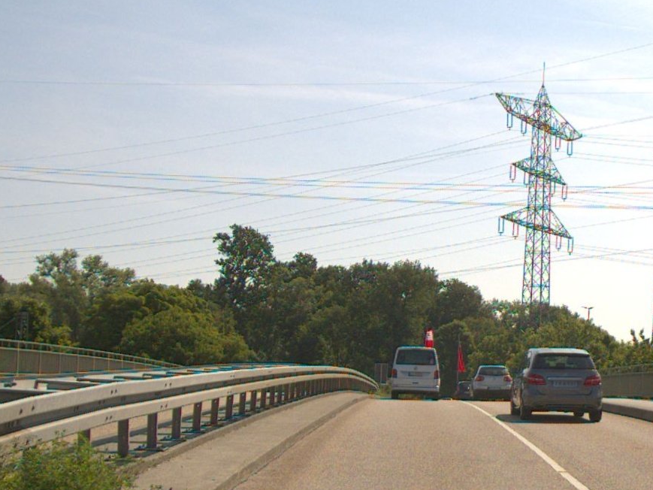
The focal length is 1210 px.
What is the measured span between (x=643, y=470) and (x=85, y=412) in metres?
7.70

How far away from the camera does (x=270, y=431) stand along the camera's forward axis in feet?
55.6

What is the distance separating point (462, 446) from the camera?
56.3ft

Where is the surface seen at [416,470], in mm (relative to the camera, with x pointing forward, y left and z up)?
(13525, -1005, -2415)

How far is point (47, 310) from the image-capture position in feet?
200

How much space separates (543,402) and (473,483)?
13037mm

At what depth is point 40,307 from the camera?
199 ft

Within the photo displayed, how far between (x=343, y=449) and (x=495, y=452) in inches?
80.2

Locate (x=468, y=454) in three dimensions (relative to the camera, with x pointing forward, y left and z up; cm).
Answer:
(1570, -185, -261)

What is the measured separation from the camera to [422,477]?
503 inches

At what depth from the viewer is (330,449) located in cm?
1606

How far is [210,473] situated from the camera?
451 inches

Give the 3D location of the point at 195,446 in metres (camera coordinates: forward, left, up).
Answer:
(13.94, 1.48, -2.18)

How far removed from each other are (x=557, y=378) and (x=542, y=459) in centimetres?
986

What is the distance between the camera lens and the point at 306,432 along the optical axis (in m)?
18.7

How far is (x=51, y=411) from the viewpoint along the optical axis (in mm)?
8018
